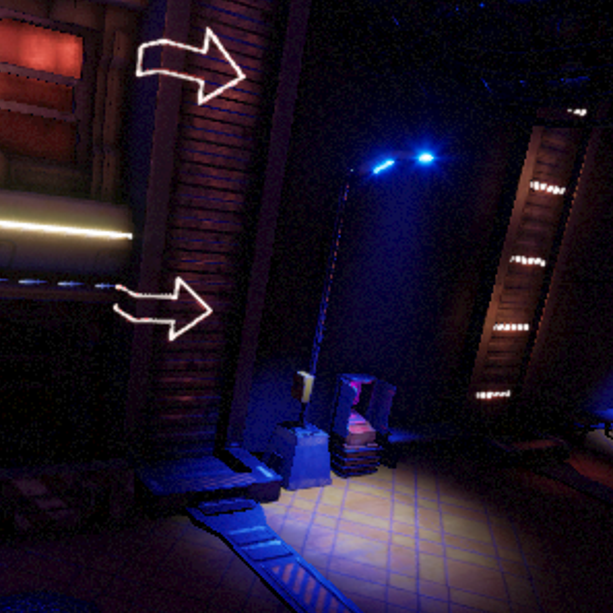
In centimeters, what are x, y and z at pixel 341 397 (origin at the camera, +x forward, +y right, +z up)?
(1301, 63, -185)

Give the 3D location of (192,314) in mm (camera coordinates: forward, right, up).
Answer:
(11582, -2059, -199)

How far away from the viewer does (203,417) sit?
12.2 m

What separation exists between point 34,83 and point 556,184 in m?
11.9

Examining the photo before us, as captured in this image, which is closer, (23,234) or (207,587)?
(207,587)

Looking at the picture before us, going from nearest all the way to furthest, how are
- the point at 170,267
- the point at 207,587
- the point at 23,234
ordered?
the point at 207,587, the point at 23,234, the point at 170,267

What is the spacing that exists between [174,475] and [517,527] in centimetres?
638

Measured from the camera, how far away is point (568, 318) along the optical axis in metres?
18.7

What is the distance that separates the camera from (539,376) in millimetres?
18607

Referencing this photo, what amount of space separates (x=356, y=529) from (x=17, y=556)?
5474 millimetres

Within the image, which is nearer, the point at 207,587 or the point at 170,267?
the point at 207,587

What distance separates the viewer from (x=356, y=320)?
558 inches

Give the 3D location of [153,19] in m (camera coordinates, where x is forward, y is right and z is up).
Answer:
(10.39, -2.40, 4.31)

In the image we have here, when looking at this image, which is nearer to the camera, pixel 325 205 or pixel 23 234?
pixel 23 234

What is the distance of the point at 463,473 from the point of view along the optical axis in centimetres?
1458

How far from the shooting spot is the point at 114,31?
10.7 m

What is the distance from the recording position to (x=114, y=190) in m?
11.1

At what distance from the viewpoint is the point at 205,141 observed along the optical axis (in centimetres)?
1107

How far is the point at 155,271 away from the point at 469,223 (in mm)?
7821

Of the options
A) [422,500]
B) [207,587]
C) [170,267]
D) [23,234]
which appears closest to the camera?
[207,587]

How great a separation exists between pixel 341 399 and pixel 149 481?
430 centimetres

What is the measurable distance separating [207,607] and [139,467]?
3362mm

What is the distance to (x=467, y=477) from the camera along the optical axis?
1438cm
